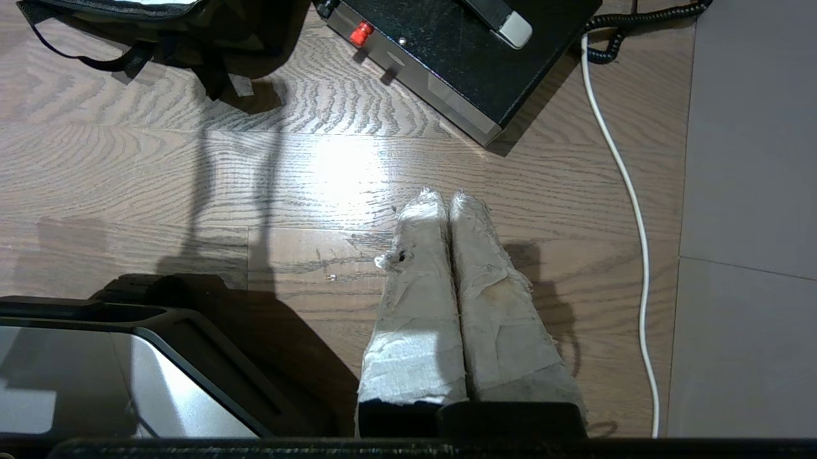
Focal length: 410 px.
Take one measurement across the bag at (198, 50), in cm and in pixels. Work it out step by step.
Actual span ≈ 33.4 cm
Edges: (51, 50), (292, 50)
Span in the image = 292 − 51 = 241 px
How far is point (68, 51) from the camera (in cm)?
56.9
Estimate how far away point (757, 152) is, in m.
0.44
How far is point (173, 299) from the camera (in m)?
0.53
